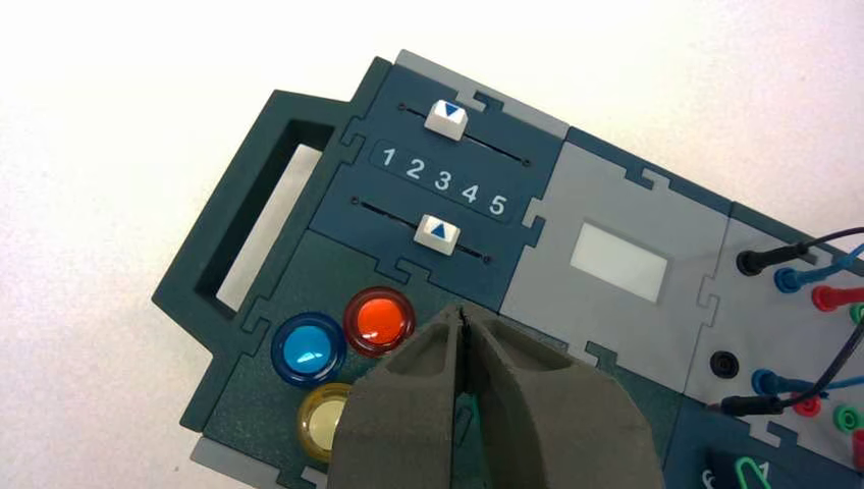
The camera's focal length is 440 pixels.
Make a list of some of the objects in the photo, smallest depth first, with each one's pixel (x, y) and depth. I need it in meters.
blue push button: [309, 349], 0.187 m
black probe plug: [731, 405], 0.189 m
red push button: [376, 320], 0.193 m
blue cable plug: [765, 382], 0.213 m
black socket: [724, 365], 0.215 m
black probe plug: [750, 263], 0.224 m
blue cable plug: [788, 280], 0.225 m
red cable plug: [826, 299], 0.225 m

